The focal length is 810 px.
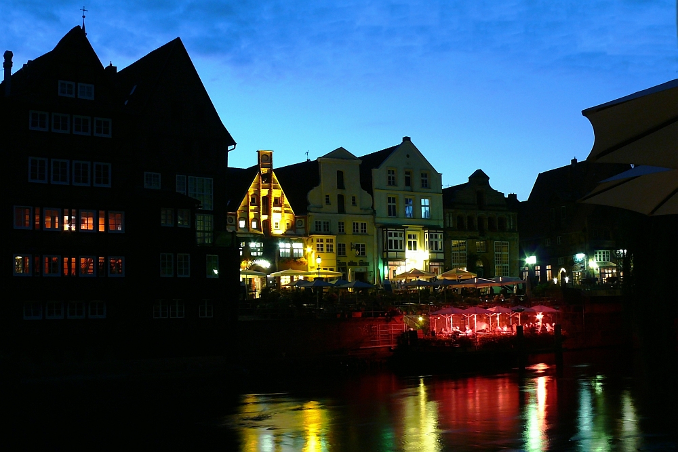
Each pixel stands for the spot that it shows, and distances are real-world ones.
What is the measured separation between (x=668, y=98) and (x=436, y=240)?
63291mm

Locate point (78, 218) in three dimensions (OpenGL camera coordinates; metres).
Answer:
(-13.05, 0.37, -40.91)

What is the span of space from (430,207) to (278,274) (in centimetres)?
1982

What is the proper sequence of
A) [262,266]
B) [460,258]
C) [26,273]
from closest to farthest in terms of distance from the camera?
[26,273] < [262,266] < [460,258]

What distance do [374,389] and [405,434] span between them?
12367 millimetres

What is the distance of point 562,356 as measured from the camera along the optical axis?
4950 centimetres

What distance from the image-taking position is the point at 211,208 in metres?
47.0

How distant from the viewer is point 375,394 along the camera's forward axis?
36625 millimetres

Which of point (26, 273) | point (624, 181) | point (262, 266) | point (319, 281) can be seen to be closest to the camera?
point (624, 181)

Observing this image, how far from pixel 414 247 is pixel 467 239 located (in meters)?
5.76

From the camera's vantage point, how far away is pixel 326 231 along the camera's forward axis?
2500 inches

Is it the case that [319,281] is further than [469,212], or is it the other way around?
[469,212]

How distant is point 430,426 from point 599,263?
1921 inches

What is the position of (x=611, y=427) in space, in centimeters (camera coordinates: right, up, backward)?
(861, -639, -2577)

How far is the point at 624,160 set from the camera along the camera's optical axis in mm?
6500

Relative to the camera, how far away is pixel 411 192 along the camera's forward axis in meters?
68.1

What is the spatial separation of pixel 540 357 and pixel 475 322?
4751mm

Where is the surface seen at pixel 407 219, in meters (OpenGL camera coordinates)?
(5.72, 0.51, -67.69)

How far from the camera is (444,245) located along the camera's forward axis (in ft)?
227

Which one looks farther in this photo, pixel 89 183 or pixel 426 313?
pixel 426 313

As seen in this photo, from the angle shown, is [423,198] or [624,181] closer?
[624,181]

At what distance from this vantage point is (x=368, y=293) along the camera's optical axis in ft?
180

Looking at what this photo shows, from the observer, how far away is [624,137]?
250 inches
